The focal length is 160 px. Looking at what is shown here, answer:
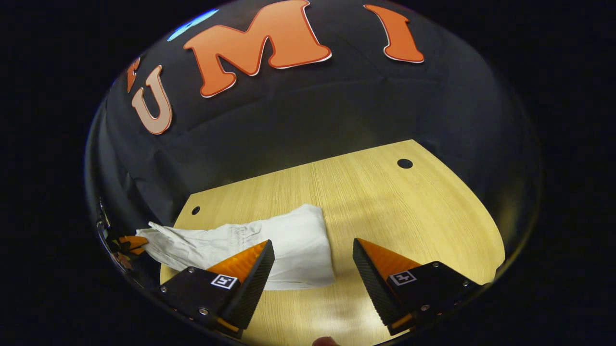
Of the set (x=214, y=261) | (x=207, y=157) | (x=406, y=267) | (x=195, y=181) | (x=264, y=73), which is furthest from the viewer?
(x=195, y=181)

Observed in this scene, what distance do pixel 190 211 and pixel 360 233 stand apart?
0.78m

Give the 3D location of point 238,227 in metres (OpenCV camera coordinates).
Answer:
(-0.217, 0.176, 0.416)

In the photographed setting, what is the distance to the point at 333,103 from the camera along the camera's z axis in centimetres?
38.6

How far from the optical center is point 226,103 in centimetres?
34.0

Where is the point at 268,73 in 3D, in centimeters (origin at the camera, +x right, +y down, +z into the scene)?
(-10.2, -29.3, 29.2)

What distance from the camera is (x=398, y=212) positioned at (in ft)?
1.07

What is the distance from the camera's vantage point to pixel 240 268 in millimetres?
86

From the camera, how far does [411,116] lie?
41.6cm

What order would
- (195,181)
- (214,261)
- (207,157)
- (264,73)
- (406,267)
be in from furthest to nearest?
(195,181) > (207,157) > (214,261) > (264,73) > (406,267)

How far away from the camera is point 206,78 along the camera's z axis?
25.7 centimetres

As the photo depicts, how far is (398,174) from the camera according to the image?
0.42 metres

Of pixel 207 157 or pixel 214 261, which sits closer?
pixel 214 261

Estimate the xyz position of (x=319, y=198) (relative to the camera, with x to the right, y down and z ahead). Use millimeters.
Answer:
(32, 72, 449)

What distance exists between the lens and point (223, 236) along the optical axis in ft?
1.44

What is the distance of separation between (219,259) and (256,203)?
27.0 cm

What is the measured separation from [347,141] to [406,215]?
1.093 ft

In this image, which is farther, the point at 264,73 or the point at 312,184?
the point at 312,184

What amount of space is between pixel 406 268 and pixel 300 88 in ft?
1.44

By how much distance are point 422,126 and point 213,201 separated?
0.96 m

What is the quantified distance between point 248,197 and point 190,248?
0.35 m

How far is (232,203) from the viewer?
55.9 centimetres
